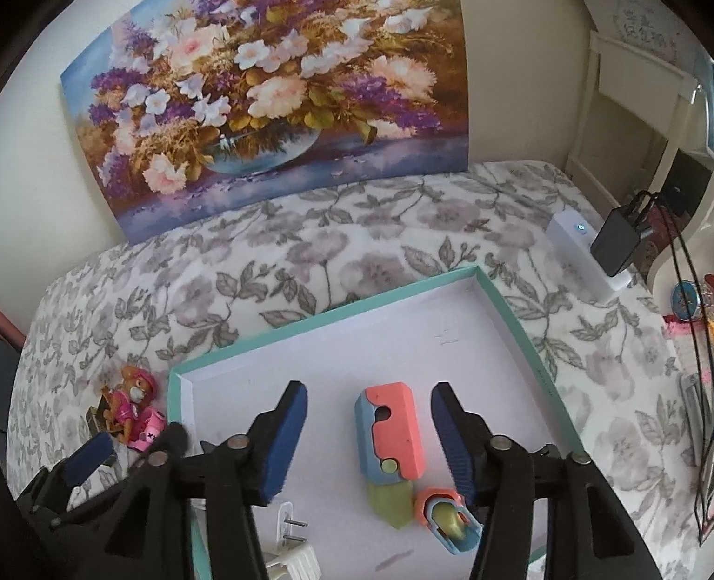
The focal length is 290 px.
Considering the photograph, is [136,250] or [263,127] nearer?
[263,127]

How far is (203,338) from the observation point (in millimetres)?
266

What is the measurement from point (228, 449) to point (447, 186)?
15.00 inches

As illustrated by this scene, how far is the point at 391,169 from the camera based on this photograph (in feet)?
1.23

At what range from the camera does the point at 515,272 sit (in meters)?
0.26

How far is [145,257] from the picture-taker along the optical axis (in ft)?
1.25

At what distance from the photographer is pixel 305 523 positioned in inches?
6.08

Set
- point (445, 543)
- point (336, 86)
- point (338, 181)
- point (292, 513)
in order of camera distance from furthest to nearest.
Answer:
point (338, 181), point (336, 86), point (292, 513), point (445, 543)

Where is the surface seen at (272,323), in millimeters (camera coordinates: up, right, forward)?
(-31, -81, 264)

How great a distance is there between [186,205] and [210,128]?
13.5cm

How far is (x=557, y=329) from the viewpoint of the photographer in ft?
0.72

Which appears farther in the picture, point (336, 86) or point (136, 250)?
point (136, 250)

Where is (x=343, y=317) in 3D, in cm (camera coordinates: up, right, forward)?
(-2.2, -1.1, 23.3)

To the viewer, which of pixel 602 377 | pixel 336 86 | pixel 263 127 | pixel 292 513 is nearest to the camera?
pixel 292 513

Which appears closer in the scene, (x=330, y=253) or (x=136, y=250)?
(x=330, y=253)

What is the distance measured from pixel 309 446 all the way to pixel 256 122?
1.228 ft

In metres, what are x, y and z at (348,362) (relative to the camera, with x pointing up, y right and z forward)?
(-0.059, -0.007, 0.228)

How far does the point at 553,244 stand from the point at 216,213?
1.549 feet

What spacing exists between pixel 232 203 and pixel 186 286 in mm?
151

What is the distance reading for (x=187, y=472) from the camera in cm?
6.1

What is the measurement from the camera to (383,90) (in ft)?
0.97

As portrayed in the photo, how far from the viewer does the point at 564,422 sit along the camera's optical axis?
0.495ft

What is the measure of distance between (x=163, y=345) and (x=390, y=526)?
293mm
